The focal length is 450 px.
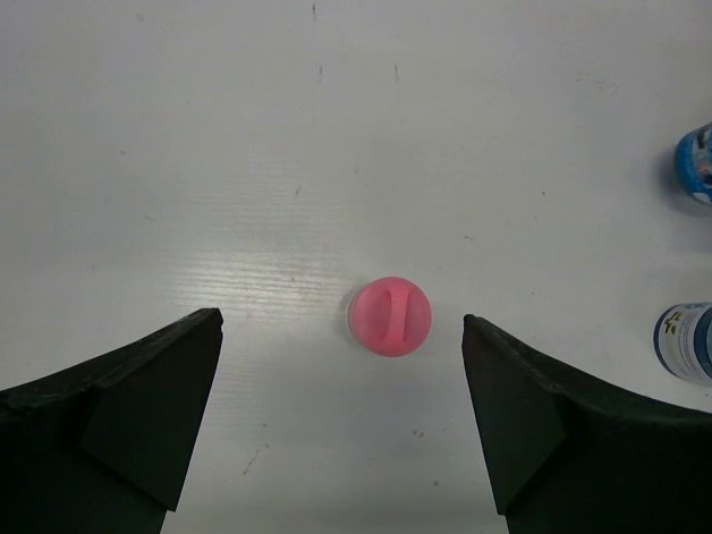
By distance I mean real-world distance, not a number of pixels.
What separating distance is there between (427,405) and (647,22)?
394mm

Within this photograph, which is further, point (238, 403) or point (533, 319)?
point (533, 319)

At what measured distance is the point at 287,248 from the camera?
1.145 ft

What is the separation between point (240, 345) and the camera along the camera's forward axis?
33.7cm

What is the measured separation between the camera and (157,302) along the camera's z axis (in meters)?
0.336

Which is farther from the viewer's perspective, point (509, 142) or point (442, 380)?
point (509, 142)

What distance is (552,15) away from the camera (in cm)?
39.4

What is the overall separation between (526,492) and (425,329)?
0.455ft

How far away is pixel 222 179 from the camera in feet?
1.153

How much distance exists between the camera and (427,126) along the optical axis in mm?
371

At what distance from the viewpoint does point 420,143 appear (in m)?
0.369

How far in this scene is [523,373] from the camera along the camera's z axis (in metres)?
0.093

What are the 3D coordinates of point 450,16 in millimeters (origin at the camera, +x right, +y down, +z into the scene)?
(82, -217, 385)

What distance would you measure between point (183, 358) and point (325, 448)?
24.4 centimetres

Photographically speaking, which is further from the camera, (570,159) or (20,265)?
(570,159)

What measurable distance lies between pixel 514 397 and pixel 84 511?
87 millimetres

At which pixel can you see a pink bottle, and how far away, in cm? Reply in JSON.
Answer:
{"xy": [389, 316], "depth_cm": 21.9}

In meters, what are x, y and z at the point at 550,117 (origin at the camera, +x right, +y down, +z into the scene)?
(0.167, -0.129, 0.381)
